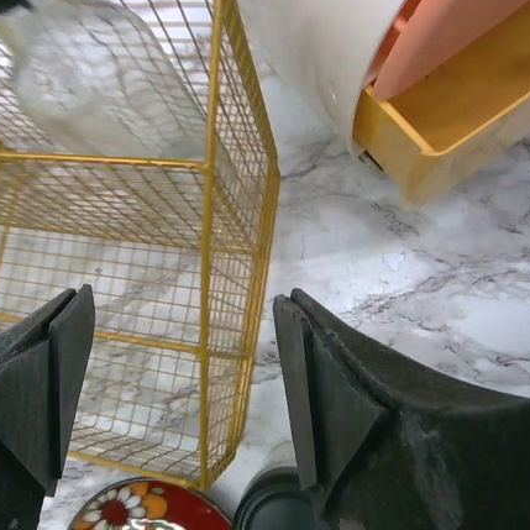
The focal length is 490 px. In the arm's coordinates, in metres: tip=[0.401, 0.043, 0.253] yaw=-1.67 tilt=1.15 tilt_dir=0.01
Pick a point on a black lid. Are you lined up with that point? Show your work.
Black lid: pixel (273, 504)
Going straight down, the gripper lands at: (276, 342)
Offset right in the picture ≈ 0.006 m
Offset up in the picture ≈ -0.089 m
Picture right, in the arm's axes = (cos(yaw), sin(yaw)) = (cos(-1.67), sin(-1.67)) = (-0.099, -0.995)
Picture up, in the arm's axes = (-sin(yaw), cos(yaw)) = (0.995, -0.099)
Move = offset right × picture right + offset up × picture up = 0.006 × (-0.099, -0.995) + (-0.089) × (0.995, -0.099) = (-0.089, 0.003) m
New position = tip + move = (0.401, 0.043) + (-0.089, 0.003) = (0.312, 0.046) m
Distance to move = √((-0.089)² + 0.003²) = 0.089 m
Lined up (within 0.02 m)? 0.089 ≥ 0.02, so no
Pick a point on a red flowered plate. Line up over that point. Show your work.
Red flowered plate: pixel (136, 504)
Going straight down, the gripper lands at: (276, 342)
Offset right in the picture ≈ -0.110 m
Offset up in the picture ≈ -0.117 m
Picture right, in the arm's axes = (cos(yaw), sin(yaw)) = (cos(-1.67), sin(-1.67)) = (-0.099, -0.995)
Picture up, in the arm's axes = (-sin(yaw), cos(yaw)) = (0.995, -0.099)
Move = offset right × picture right + offset up × picture up = -0.110 × (-0.099, -0.995) + (-0.117) × (0.995, -0.099) = (-0.106, 0.121) m
New position = tip + move = (0.401, 0.043) + (-0.106, 0.121) = (0.295, 0.164) m
Distance to move = √((-0.106)² + 0.121²) = 0.161 m
Lined up before the move (within 0.02 m)? 0.161 ≥ 0.02, so no
